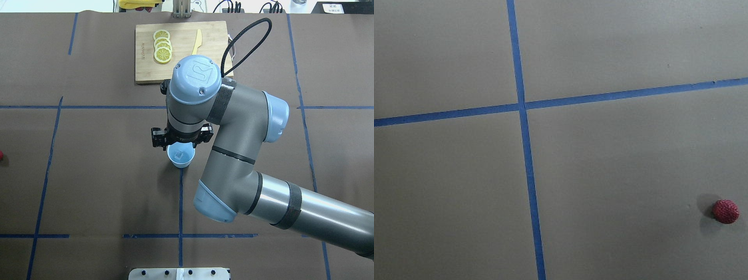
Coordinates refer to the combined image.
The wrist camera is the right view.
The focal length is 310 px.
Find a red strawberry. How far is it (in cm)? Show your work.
Pixel: (725, 210)
Edge pixels: (726, 199), (726, 223)
Size in the image = 223 - 199 = 24 px
True size: about 3.0 cm
Depth = focal length * true size / size in the image = 310 * 3.0 / 24 = 38.8 cm
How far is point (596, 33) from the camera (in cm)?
42.4
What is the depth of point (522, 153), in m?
0.414
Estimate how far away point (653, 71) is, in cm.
42.3
